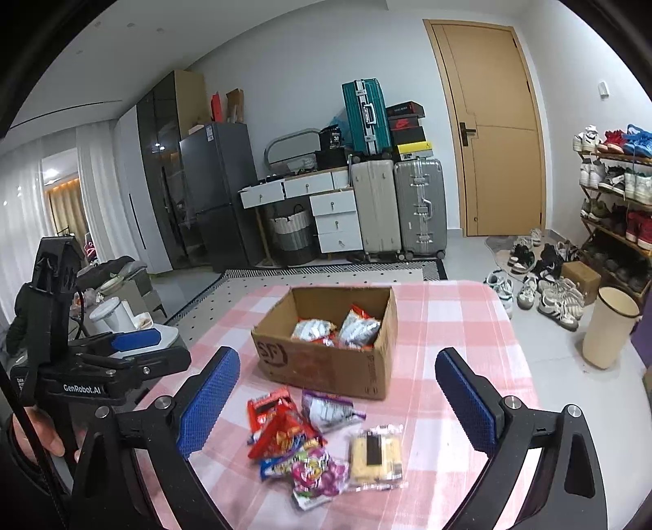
### I want to know how far the point at (131, 279) is from the camera. I need it in meters. A rough figure will do.
1.4

### Looking at this photo, what's the depth of the point at (313, 246)? I need it in meters. A rough figure will do.
2.2

### Quick one: depth of the point at (307, 133)? I need it in meters. A rough figure will do.
2.0

### How far from the point at (168, 168) is the point at (175, 264)? I need it in meters. A rough figure will do.
1.2

